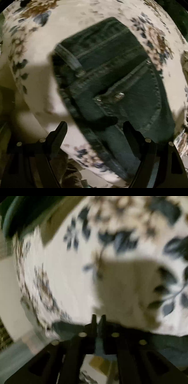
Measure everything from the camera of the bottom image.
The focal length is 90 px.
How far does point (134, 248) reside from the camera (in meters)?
0.078

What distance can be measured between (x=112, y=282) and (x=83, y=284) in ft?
0.171

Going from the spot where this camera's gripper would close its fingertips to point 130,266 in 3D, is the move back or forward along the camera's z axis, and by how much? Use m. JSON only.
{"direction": "back", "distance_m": 0.038}

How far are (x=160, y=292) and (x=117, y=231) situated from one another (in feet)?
0.272

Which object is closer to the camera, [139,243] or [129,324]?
[139,243]

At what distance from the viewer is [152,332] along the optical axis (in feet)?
0.339

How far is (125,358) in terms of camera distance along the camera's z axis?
44 mm

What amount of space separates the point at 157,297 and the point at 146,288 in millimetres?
18

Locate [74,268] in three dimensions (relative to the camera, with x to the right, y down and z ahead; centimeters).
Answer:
(-3.3, -3.5, 14.3)

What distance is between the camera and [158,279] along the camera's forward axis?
7.5cm

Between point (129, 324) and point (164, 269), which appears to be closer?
point (164, 269)

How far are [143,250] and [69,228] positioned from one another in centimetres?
11.2

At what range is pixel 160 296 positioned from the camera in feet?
0.264

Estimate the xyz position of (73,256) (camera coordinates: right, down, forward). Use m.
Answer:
(-0.032, -0.053, 0.132)

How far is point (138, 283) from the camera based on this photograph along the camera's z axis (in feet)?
0.301

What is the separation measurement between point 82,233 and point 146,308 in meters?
0.132

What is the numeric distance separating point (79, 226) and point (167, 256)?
11.7 cm

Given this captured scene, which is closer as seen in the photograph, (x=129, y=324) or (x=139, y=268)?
(x=139, y=268)

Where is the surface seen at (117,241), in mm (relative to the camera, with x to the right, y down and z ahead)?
(25, -54, 85)

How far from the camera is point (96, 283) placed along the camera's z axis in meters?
0.128

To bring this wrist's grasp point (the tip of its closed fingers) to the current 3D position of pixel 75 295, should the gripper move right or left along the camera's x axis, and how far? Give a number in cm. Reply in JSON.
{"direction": "left", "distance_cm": 4.4}

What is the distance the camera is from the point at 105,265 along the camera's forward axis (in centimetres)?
10.7

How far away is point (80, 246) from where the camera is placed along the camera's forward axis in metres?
0.116

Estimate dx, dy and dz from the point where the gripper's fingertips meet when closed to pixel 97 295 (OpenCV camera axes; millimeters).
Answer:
(-3, -33, 10)

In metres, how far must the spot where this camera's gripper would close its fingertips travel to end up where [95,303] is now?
0.028
